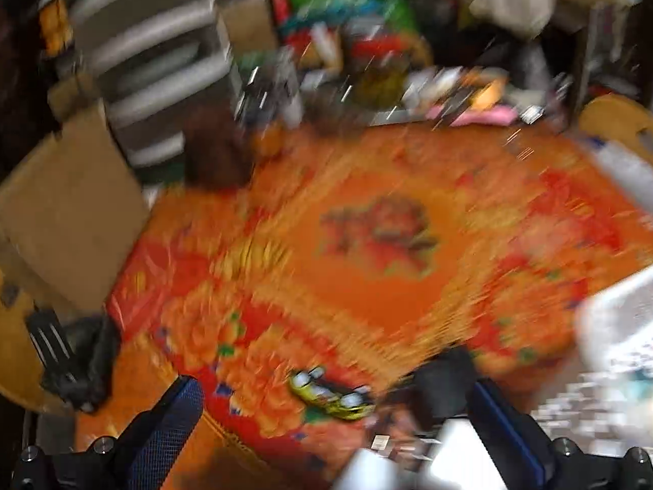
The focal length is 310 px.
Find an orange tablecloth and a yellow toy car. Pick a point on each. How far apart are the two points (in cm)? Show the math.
Orange tablecloth: pixel (369, 282), depth: about 30.1 cm
Yellow toy car: pixel (331, 396), depth: about 22.3 cm
Difference across the image: about 9.4 cm
Depth difference = 30.1 - 22.3 = 7.8 cm
Distance = sqrt(difference across the image^2 + depth difference^2) = sqrt(9.4^2 + 7.8^2) = 12.2 cm
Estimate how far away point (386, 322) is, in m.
0.273
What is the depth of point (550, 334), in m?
0.238
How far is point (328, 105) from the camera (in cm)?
44.3
